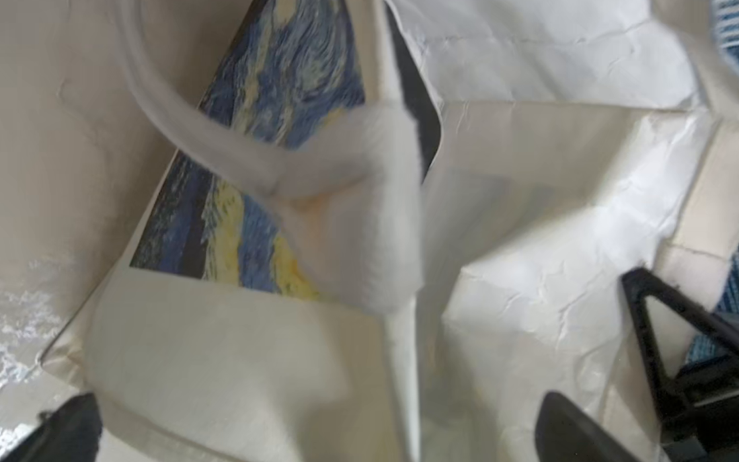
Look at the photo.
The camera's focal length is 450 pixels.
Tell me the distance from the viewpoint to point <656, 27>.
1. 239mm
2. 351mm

1. 239mm

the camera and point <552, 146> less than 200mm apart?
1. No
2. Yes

1. No

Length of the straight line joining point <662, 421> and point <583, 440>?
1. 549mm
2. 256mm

2. 256mm

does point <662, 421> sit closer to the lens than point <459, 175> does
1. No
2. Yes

2. Yes

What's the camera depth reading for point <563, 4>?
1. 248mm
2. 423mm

1. 248mm

